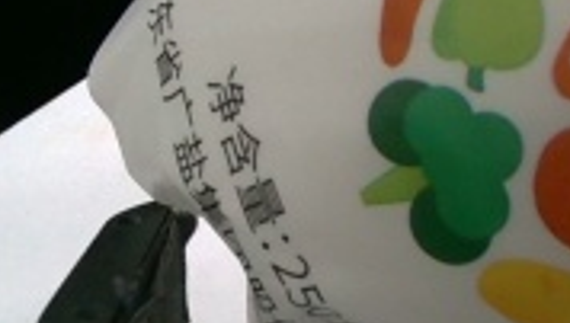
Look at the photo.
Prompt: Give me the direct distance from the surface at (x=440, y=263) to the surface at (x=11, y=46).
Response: distance from the surface at (x=440, y=263) to the surface at (x=11, y=46) is roughly 1.128 m

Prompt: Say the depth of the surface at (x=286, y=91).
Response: The camera sees the surface at (x=286, y=91) at a depth of 0.066 m.

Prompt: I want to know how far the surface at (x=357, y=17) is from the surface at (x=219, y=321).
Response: The segment joining the surface at (x=357, y=17) and the surface at (x=219, y=321) has a length of 0.189 m.

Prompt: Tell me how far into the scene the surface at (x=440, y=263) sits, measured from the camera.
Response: From the look of it, the surface at (x=440, y=263) is 0.065 m from the camera.

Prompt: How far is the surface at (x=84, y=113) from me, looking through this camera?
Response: From where the picture was taken, the surface at (x=84, y=113) is about 0.424 m away.

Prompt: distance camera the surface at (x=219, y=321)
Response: From the viewpoint of this photo, the surface at (x=219, y=321) is 0.235 m away.

